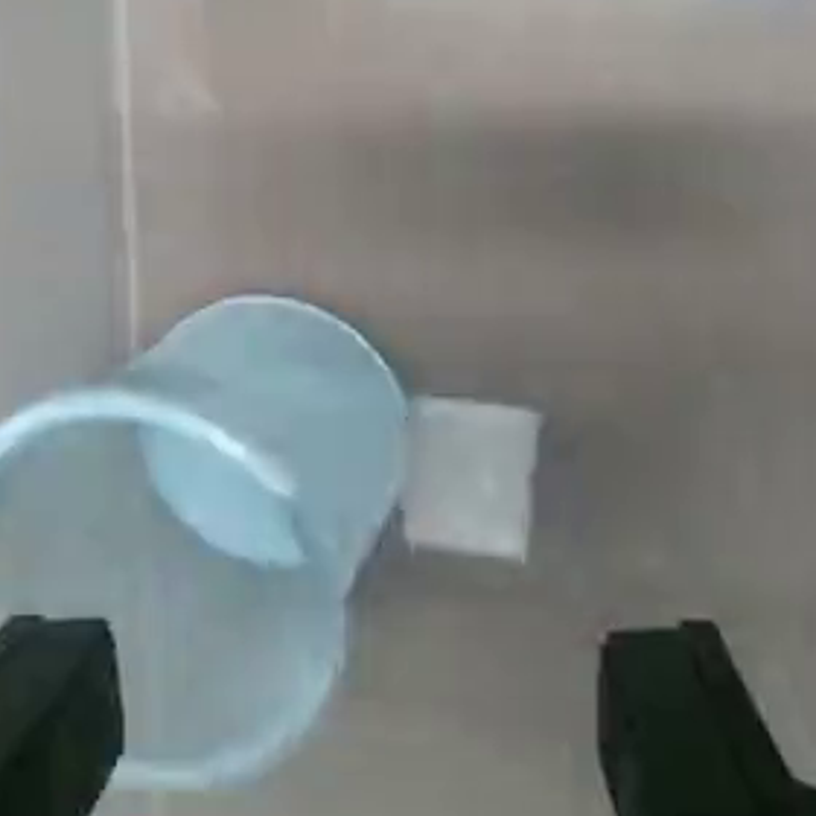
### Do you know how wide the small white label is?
0.035 metres

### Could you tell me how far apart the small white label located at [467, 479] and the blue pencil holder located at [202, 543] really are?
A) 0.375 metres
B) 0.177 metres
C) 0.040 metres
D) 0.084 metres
D)

